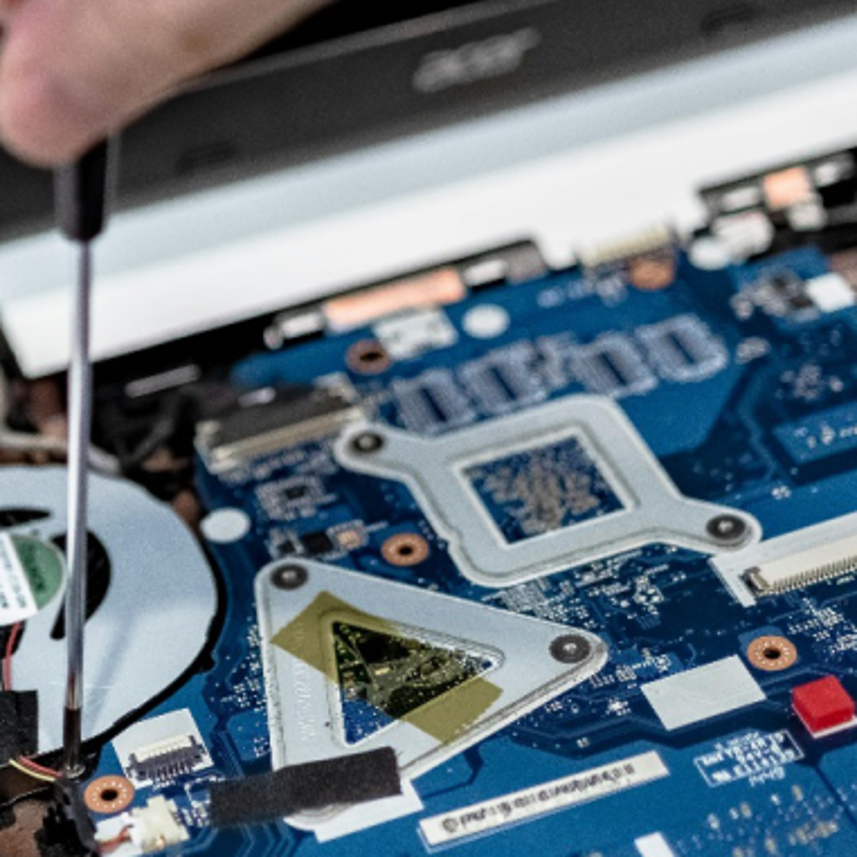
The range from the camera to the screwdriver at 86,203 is 61.4 cm.
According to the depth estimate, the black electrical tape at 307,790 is 66.5 cm from the camera.
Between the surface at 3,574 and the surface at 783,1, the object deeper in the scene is the surface at 783,1.
